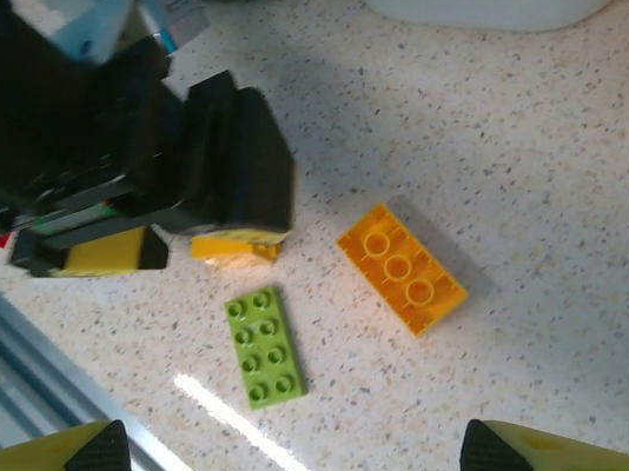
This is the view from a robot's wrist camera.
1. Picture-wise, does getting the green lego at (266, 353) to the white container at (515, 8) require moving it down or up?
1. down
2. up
2. up
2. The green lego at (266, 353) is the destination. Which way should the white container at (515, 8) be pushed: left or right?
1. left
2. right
1. left
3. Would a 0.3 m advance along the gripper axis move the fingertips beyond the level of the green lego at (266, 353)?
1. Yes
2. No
1. Yes
